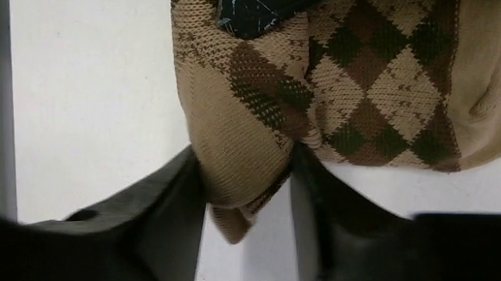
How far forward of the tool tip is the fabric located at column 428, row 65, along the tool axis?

0.5 in

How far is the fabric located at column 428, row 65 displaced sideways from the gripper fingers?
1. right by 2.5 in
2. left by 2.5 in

1

